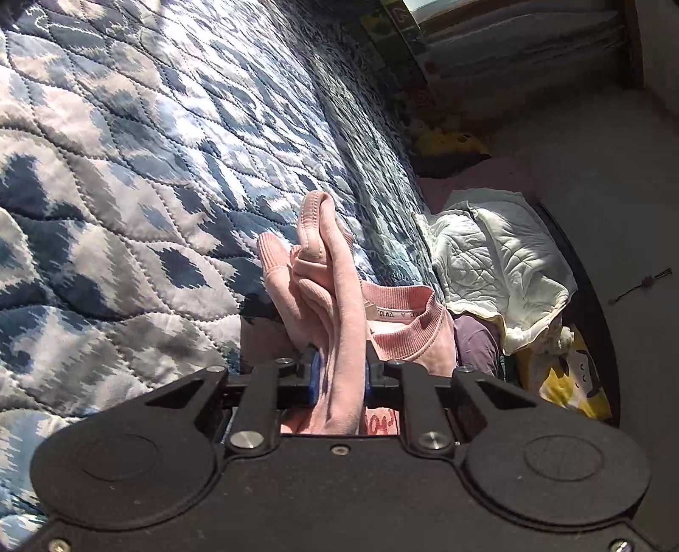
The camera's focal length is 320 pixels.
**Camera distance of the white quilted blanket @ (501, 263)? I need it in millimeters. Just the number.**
906

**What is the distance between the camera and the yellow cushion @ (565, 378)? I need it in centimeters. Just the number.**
76.6

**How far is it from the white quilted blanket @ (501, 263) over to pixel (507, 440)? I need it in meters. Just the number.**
0.973

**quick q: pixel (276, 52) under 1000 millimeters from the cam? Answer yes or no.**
yes

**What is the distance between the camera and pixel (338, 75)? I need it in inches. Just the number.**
35.7

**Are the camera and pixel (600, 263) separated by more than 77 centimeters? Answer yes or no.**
yes

